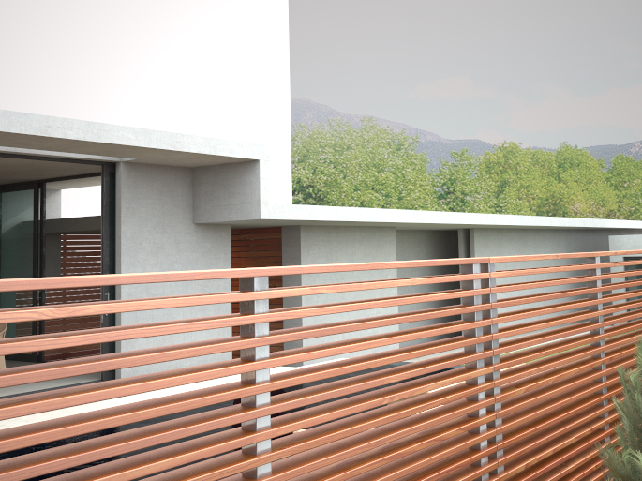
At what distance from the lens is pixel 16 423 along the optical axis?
32.0 feet

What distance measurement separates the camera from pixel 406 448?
389 centimetres

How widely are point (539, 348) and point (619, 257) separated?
21116 mm

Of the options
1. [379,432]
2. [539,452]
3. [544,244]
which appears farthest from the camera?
[544,244]

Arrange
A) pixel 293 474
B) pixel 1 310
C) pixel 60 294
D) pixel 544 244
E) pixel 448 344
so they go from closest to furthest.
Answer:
pixel 1 310 → pixel 293 474 → pixel 448 344 → pixel 60 294 → pixel 544 244

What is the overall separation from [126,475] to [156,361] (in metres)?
0.35

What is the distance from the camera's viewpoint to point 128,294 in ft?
41.9

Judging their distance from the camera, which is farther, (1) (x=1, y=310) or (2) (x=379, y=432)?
(2) (x=379, y=432)

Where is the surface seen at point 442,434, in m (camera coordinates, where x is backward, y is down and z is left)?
(-4.15, 0.95, -0.60)

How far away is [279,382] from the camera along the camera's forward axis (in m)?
3.22

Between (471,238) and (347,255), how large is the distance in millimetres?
5557

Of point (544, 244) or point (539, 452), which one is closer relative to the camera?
point (539, 452)

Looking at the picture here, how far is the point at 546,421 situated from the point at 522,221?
1564 cm

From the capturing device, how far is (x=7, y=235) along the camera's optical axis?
15.9 m

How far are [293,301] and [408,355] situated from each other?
12169mm

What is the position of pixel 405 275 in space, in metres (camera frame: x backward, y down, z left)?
(-21.50, 0.89, -2.19)

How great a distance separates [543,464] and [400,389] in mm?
1701

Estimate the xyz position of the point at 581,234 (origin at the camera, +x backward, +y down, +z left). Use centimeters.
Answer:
(-2743, -17, -877)

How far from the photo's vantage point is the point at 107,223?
12.7 metres

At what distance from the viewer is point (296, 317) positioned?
3.31 meters

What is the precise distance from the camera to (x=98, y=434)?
8977 mm

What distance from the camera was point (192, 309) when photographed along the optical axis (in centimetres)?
1375

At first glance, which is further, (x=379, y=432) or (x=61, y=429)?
(x=379, y=432)
